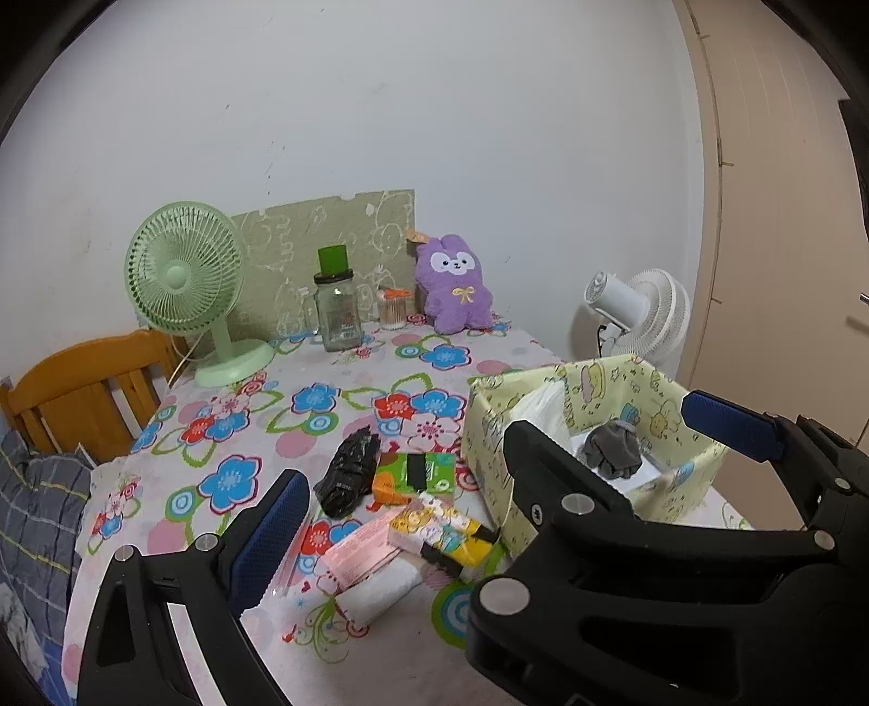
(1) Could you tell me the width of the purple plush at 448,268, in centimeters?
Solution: roughly 11.9 centimeters
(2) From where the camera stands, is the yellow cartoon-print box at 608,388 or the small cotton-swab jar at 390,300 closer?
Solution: the yellow cartoon-print box
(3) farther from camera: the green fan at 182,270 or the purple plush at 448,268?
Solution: the purple plush
